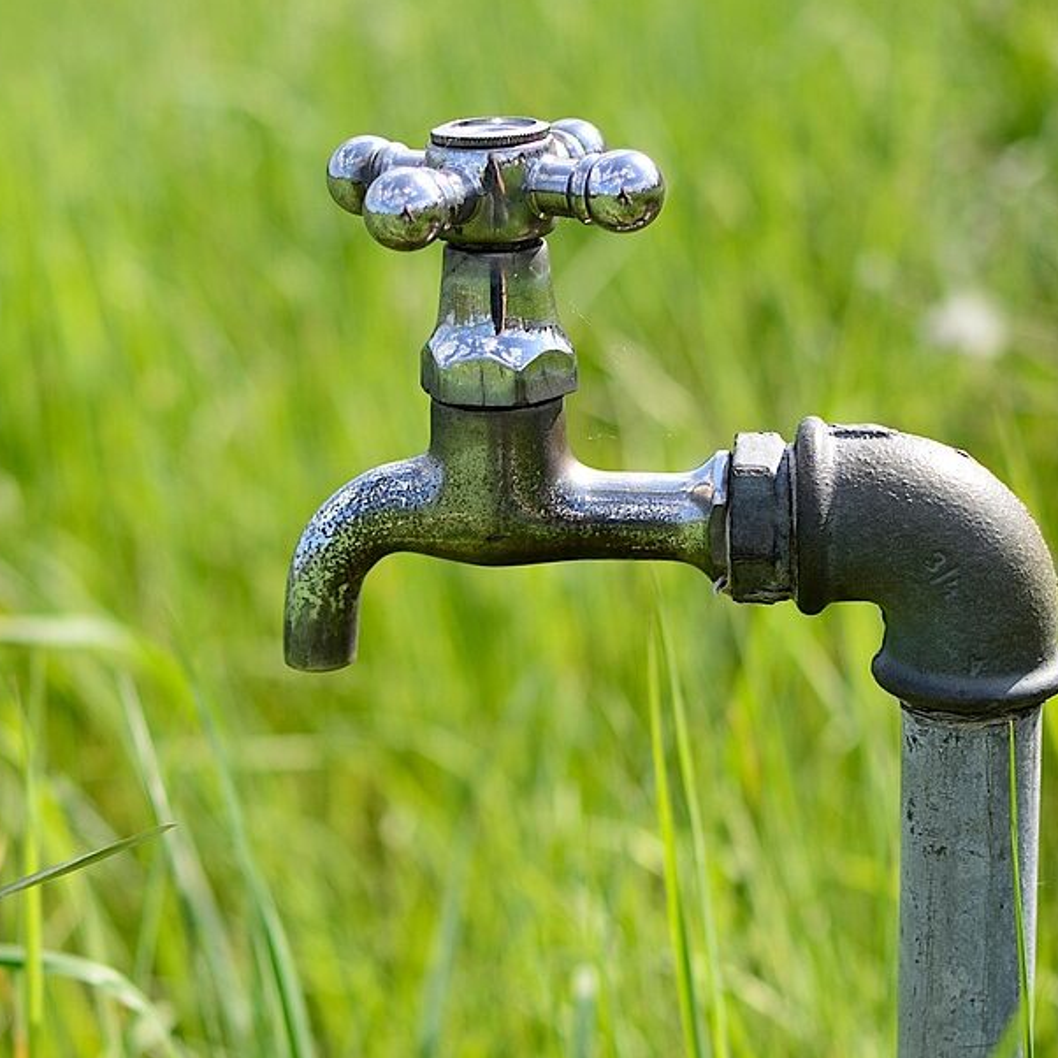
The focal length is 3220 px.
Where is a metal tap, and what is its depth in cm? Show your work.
Position in the image: (494, 380)
Edge pixels: (345, 663), (521, 118)
Size in the image = sqrt((521 - 345)^2 + (663 - 118)^2) = 573 px
True size ≈ 9.1 cm
Depth = focal length * true size / size in the image = 3220 * 9.1 / 573 = 51.1 cm
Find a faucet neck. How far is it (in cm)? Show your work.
Position in the image: (496, 333)
Edge pixels: (496, 408), (498, 248)
Size in the image = sqrt((498 - 496)^2 + (408 - 248)^2) = 160 px
True size ≈ 2.5 cm
Depth = focal length * true size / size in the image = 3220 * 2.5 / 160 = 50.3 cm
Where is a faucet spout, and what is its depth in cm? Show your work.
Position in the image: (489, 517)
Edge pixels: (296, 557), (723, 468)
Size in the image = sqrt((723 - 296)^2 + (557 - 468)^2) = 436 px
True size ≈ 7.1 cm
Depth = focal length * true size / size in the image = 3220 * 7.1 / 436 = 52.4 cm
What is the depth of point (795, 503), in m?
0.50
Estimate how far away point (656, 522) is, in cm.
51.1
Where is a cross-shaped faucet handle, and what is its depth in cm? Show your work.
Position in the image: (492, 181)
Edge pixels: (326, 187), (658, 176)
Size in the image = sqrt((658 - 326)^2 + (187 - 176)^2) = 332 px
True size ≈ 5.1 cm
Depth = focal length * true size / size in the image = 3220 * 5.1 / 332 = 49.5 cm
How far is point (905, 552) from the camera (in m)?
0.49
